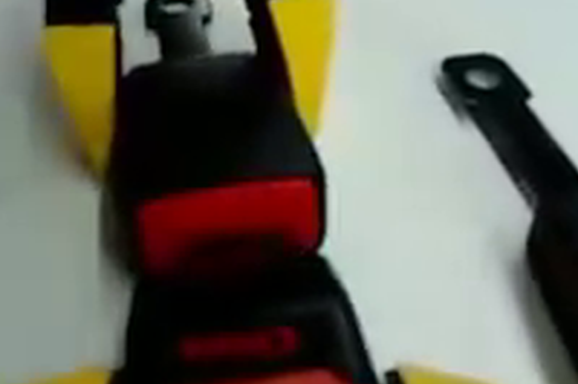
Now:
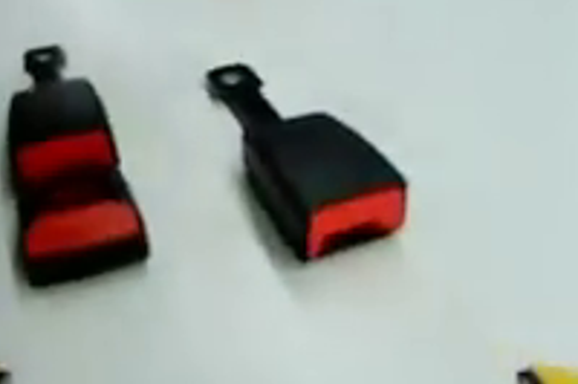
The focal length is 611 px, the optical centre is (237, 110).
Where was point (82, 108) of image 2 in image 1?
[264, 127]
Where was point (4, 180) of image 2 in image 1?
[106, 230]
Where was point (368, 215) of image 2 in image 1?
out of view
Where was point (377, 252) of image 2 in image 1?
out of view
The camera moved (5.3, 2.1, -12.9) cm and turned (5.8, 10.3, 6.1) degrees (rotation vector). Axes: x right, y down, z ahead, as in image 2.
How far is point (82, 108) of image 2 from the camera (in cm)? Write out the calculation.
Match in image 1: (264, 127)
Lens distortion: small
With the camera's turn undone = (264, 127) rotated by (-5.8, -10.3, -6.1) degrees = (159, 193)
Disparity in y = 193 - 108 = 85 px
Pixels from centre = 193 - 110 = 83 px
Depth = (focal length * move down - pixels from centre * move ahead) / disparity = (611 * 2.1 - 83 * (-12.9)) / 85 = (1283.1 - (-1070.7)) / 85 = 2353.8 / 85 = 27.7 cm
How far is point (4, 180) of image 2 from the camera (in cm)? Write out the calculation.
Match in image 1: (106, 230)
Lens distortion: too large to triangulate
Depth by eye: about 28.3 cm
